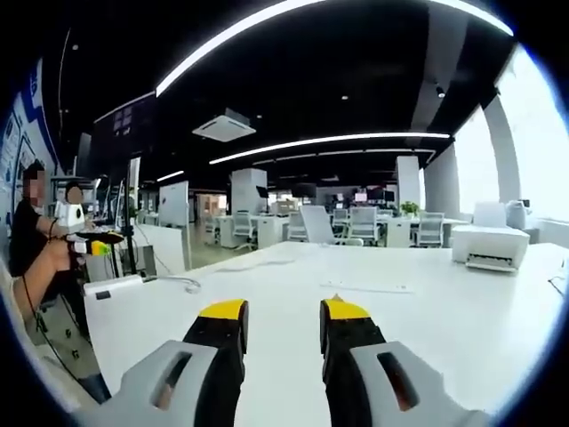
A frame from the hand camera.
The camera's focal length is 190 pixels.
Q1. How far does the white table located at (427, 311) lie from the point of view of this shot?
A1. The camera is 28.6 centimetres from the white table located at (427, 311).

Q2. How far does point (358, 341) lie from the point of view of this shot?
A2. The camera is 5.1 centimetres from point (358, 341).

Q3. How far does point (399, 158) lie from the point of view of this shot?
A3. The camera is 449.0 centimetres from point (399, 158).

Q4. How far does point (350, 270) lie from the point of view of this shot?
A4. The camera is 63.6 centimetres from point (350, 270).

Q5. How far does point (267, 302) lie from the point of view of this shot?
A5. The camera is 43.0 centimetres from point (267, 302).

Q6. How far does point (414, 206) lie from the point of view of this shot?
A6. The camera is 281.3 centimetres from point (414, 206).

